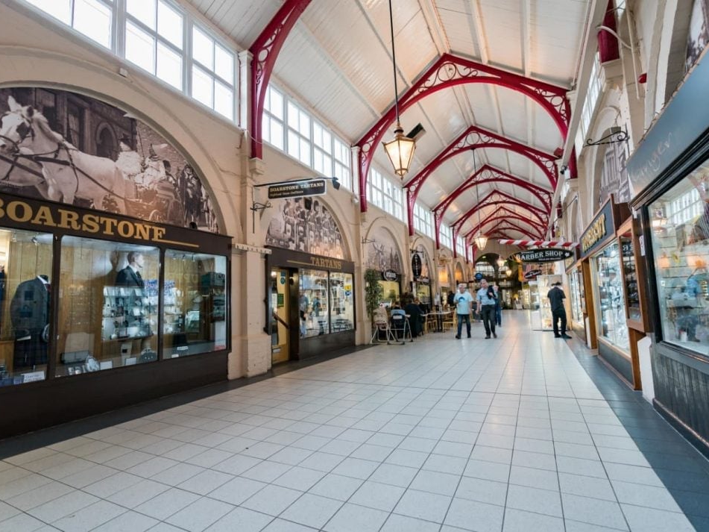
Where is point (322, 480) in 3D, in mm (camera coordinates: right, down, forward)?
(-225, 1513, 2585)

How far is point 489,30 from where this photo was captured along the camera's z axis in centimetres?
863

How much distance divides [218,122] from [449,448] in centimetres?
620

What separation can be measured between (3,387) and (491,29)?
418 inches

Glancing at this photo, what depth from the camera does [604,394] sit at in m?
4.54

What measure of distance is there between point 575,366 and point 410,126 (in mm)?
9556

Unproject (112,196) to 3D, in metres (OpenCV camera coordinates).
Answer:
(-3.14, -0.90, 4.75)

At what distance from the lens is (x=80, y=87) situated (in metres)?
4.44

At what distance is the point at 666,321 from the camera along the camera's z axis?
11.0 ft

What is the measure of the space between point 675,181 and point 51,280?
6.03 metres

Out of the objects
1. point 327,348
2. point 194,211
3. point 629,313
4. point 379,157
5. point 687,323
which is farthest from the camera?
point 379,157

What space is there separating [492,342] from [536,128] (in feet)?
24.4

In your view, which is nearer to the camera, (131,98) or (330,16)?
(131,98)

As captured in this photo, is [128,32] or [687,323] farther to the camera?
[128,32]

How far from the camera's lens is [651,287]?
11.2 ft

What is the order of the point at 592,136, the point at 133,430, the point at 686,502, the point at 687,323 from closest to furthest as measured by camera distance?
the point at 686,502 → the point at 687,323 → the point at 133,430 → the point at 592,136

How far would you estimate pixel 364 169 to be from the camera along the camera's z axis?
1170 centimetres

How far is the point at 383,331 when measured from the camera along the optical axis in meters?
11.9

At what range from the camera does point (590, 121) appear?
6770 mm

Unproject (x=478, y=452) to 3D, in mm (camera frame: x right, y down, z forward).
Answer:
(1000, 1506, 2968)

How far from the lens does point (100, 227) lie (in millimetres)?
4472

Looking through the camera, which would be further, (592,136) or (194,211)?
(592,136)

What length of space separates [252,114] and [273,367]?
5.08 meters
